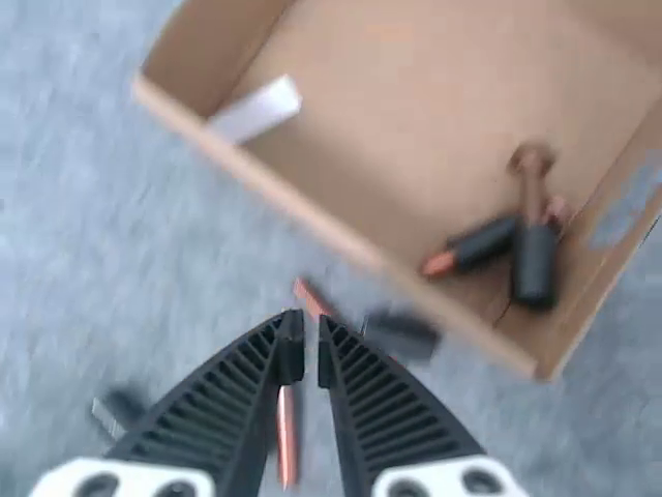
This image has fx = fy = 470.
Operator: Please tell me the depth of the loose sleeve seen at <399, 334> as seen from the camera. Measure in cm.
Robot: 21.6 cm
Operator: What's the camera's distance to the white strip seen at <258, 110>? Measure in cm.
Robot: 24.3 cm
Operator: In terms of distance from the camera, does point <410, 232> exceed point <235, 442>? Write 1 for yes and 0 for no.
Robot: 1
